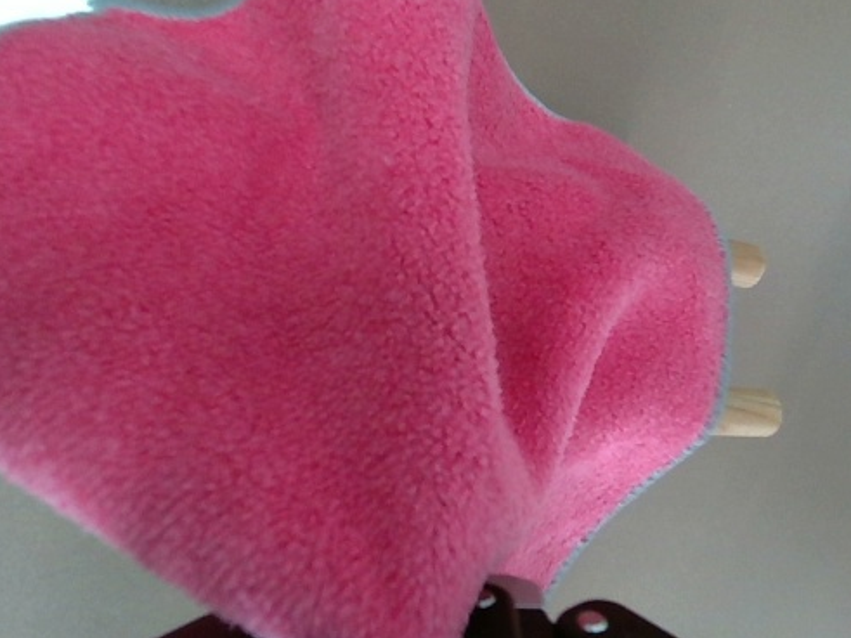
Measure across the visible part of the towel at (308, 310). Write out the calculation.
Real span ≈ 14.9 cm
Opposite edges: (21, 25), (563, 564)
Apparent span = √((563 - 21)² + (564 - 25)²) = 764 px
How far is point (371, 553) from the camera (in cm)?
8.8
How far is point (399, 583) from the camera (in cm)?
8.7
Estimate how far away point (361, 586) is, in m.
0.086
